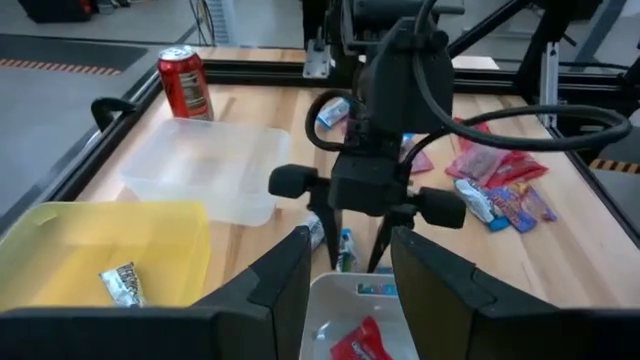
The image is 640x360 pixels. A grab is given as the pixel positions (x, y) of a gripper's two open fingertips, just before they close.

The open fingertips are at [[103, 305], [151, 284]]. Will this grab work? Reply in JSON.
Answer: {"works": true}

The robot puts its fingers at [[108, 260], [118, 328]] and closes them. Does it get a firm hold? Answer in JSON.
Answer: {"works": false, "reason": "slips"}

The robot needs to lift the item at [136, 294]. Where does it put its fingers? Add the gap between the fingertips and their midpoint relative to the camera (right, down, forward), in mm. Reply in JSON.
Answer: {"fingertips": [[100, 304], [151, 279]], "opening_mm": 50, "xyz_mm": [-204, 113, 334]}

